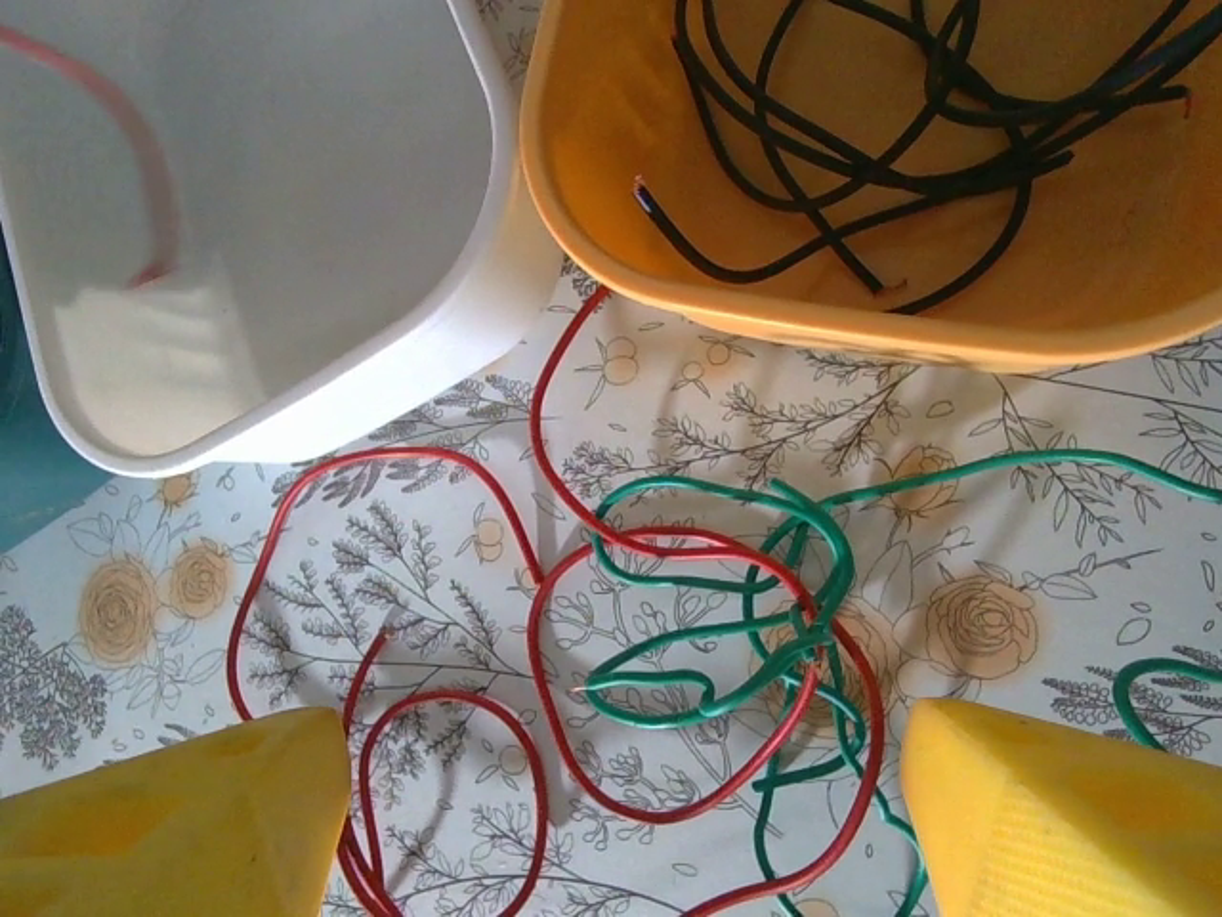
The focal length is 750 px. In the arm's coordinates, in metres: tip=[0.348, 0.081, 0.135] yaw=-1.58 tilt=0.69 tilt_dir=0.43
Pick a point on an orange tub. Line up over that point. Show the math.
Orange tub: at (1110, 276)
Spot straight below the gripper: (761, 659)
Gap right in the picture ≈ 0.093 m
Gap up in the picture ≈ 0.095 m
Picture right, in the arm's axes = (cos(yaw), sin(yaw)) = (cos(-1.58), sin(-1.58)) = (-0.009, -1.000)
Picture up, in the arm's axes = (-sin(yaw), cos(yaw)) = (1.000, -0.009)
Move = gap right * picture right + gap up * picture up = 0.093 * (-0.009, -1.000) + 0.095 * (1.000, -0.009) = (0.094, -0.094) m
Target = tip + move = (0.348, 0.081) + (0.094, -0.094) = (0.442, -0.013) m
Distance to move = sqrt(0.094^2 + (-0.094)^2) = 0.133 m
Lined up before the move (within 0.02 m)? 0.133 >= 0.02, so no
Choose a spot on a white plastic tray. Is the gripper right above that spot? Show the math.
White plastic tray: at (371, 256)
Spot straight below the gripper: (761, 659)
Gap right in the picture ≈ -0.129 m
Gap up in the picture ≈ 0.136 m
Picture right, in the arm's axes = (cos(yaw), sin(yaw)) = (cos(-1.58), sin(-1.58)) = (-0.009, -1.000)
Picture up, in the arm's axes = (-sin(yaw), cos(yaw)) = (1.000, -0.009)
Move = gap right * picture right + gap up * picture up = -0.129 * (-0.009, -1.000) + 0.136 * (1.000, -0.009) = (0.137, 0.128) m
Target = tip + move = (0.348, 0.081) + (0.137, 0.128) = (0.485, 0.209) m
Distance to move = sqrt(0.137^2 + 0.128^2) = 0.187 m
Lined up (within 0.02 m)? 0.187 >= 0.02, so no
